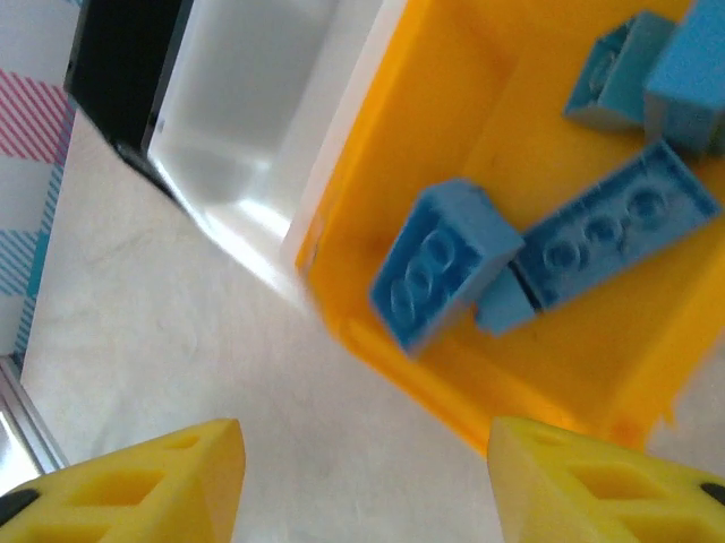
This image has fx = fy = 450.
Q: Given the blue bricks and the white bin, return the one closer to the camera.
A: the blue bricks
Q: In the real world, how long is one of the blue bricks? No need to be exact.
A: roughly 6 cm
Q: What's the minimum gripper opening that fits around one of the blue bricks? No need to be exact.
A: roughly 4 cm
